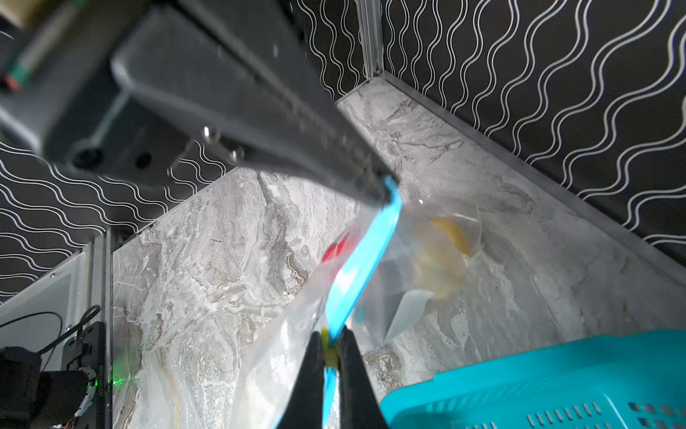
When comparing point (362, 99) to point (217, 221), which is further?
point (362, 99)

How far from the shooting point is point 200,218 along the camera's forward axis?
494 millimetres

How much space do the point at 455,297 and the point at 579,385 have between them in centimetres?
13.1

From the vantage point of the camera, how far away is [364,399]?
0.062 metres

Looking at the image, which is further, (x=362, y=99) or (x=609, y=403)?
(x=362, y=99)

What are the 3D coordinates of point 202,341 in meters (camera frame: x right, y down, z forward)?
(-0.200, 0.194, 0.372)

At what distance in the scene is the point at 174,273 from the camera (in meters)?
0.446

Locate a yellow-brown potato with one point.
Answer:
[451,234]

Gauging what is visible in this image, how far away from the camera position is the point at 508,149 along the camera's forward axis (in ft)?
1.384

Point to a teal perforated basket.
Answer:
(556,383)

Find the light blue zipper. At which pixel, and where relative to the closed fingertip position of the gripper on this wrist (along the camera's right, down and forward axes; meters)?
[365, 260], offset (0.013, -0.033, -0.007)

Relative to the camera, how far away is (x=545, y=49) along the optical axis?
30.6 cm

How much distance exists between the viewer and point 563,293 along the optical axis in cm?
28.9

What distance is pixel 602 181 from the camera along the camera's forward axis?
32.3cm

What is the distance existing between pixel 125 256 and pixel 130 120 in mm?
576

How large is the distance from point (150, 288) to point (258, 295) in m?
0.225

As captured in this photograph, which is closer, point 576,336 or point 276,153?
point 276,153

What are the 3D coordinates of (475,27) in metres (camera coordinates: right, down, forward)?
(0.220, -0.258, 0.366)

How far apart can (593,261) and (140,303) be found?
69.1 cm

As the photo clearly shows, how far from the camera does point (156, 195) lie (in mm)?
552
